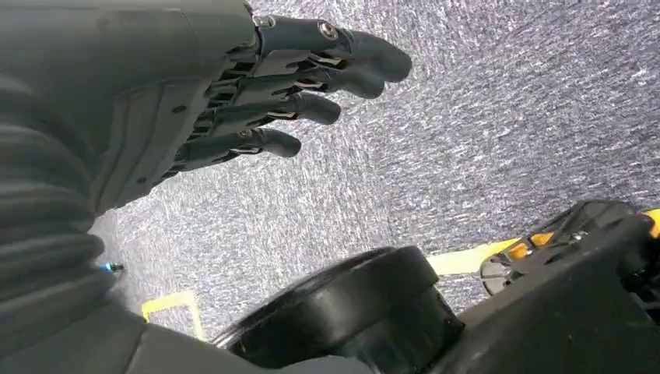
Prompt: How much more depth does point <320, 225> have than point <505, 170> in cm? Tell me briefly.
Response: 18.8 cm.

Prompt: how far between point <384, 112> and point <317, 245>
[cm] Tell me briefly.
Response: I'd say 27.2 cm.

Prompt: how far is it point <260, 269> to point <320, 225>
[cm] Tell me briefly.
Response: Straight line: 20.5 cm.

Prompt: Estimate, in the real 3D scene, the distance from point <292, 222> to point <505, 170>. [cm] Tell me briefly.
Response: It's about 38.4 cm.

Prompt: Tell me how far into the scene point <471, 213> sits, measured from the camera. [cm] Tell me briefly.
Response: Approximately 45.6 cm.

